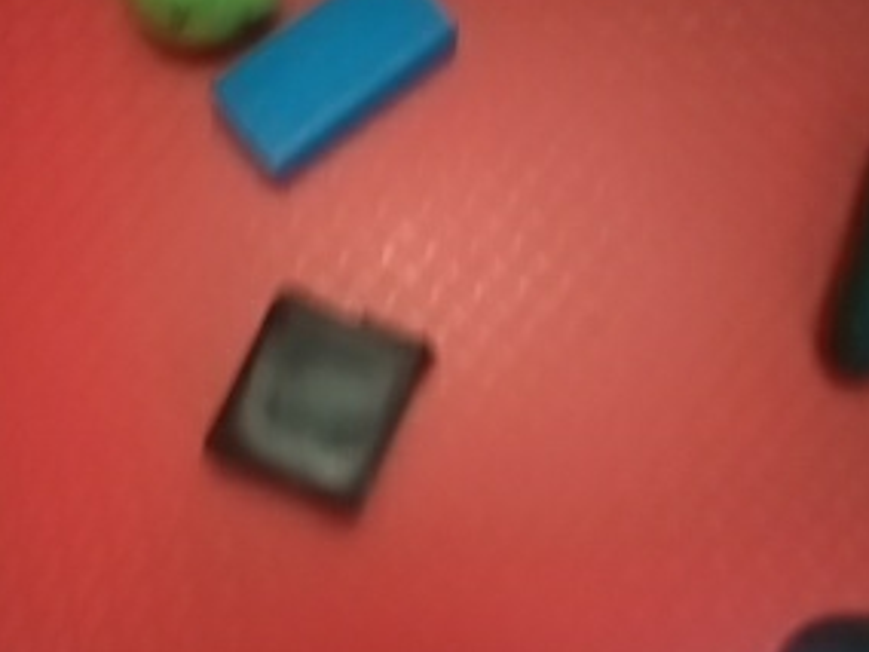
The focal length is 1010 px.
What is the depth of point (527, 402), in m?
0.266
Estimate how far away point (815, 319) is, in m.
0.268
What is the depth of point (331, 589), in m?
0.264
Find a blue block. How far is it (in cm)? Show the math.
Location: (374, 32)
Opposite edges: (298, 18), (368, 111)
Span in the image = √((368 - 298)² + (111 - 18)²) = 116 px
True span ≈ 2.9 cm
Distance from the camera = focal length · true span / span in the image = 1010 · 2.9 / 116 = 25.2 cm
